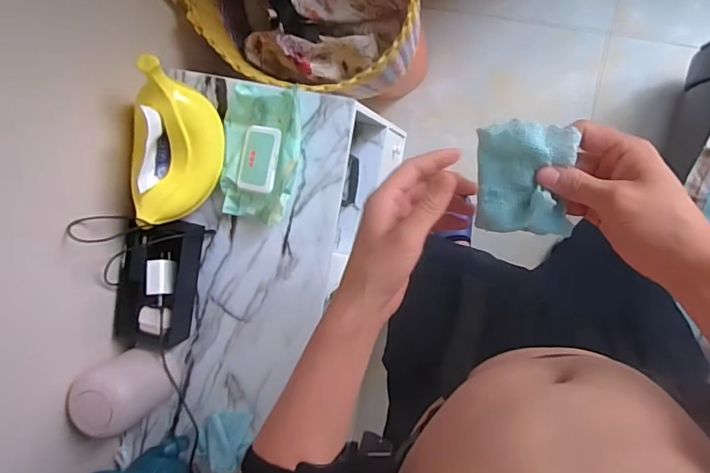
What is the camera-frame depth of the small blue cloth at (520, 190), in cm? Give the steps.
Edge pixels: (527, 121), (528, 232)
Physical size across the line of sight ≈ 8.7 cm
Apparent size = √((528 - 527)² + (232 - 121)²) = 111 px
Focal length ≈ 490 px
Distance = focal length · physical size / apparent size = 490 · 8.7 / 111 = 38.4 cm
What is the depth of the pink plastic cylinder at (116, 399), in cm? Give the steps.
Edge pixels: (69, 425), (173, 356)
Physical size across the line of sight ≈ 18.4 cm
Apparent size = √((173 - 69)² + (425 - 356)²) = 125 px
Distance = focal length · physical size / apparent size = 490 · 18.4 / 125 = 72.1 cm
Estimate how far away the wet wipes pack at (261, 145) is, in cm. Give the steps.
Edge pixels: (268, 86), (259, 221)
Physical size across the line of sight ≈ 20.2 cm
Apparent size = √((268 - 259)² + (221 - 86)²) = 135 px
Distance = focal length · physical size / apparent size = 490 · 20.2 / 135 = 73.3 cm
